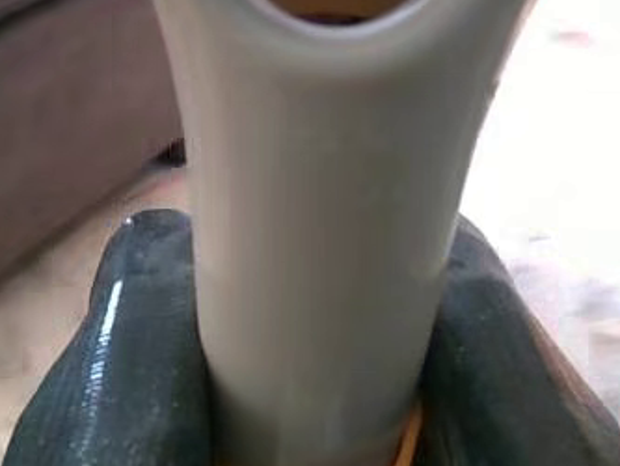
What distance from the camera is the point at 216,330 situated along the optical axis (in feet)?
0.203

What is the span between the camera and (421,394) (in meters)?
0.071

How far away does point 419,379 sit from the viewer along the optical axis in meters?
0.070

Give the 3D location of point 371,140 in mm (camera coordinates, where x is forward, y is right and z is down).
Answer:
(64, 5, -8)

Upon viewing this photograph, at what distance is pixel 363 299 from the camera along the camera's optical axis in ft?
0.193

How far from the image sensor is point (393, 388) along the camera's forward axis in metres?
0.065

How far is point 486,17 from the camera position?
63 millimetres

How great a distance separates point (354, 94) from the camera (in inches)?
2.43

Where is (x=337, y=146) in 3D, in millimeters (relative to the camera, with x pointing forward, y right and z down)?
(63, 2, -7)

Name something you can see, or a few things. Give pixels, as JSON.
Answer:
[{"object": "broom handle", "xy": [317, 179]}]

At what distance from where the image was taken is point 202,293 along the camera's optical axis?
61 millimetres

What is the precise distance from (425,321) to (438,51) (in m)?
0.022
